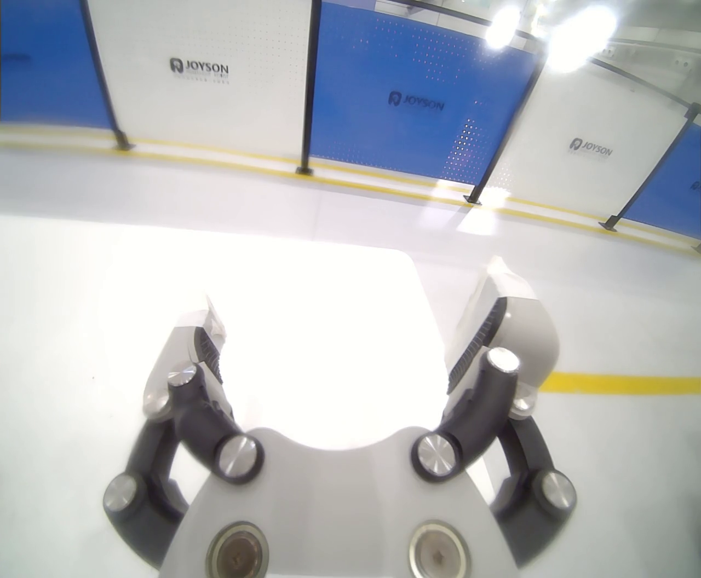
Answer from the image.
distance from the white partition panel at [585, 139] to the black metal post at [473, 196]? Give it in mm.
Estimated: 939 millimeters.
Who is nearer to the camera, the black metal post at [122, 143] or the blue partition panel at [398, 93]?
The closer one is the blue partition panel.
